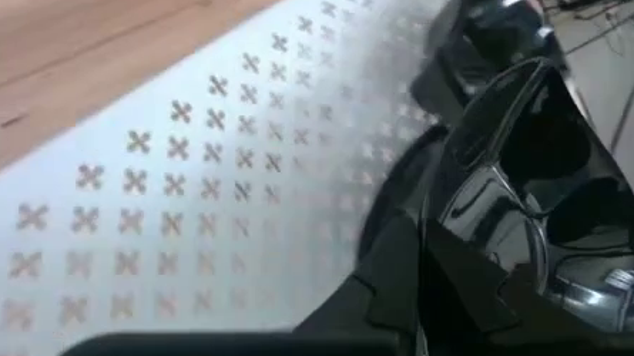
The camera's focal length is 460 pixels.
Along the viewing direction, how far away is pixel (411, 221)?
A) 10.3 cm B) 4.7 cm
A)
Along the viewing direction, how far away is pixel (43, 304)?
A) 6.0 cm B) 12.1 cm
B)
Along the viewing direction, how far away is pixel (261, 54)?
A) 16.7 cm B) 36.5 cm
A)
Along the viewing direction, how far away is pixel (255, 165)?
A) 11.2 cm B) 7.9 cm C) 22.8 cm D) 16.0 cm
D)
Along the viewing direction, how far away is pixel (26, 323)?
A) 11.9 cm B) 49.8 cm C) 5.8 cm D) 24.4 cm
A)
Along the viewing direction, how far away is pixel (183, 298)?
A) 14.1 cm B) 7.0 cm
A)
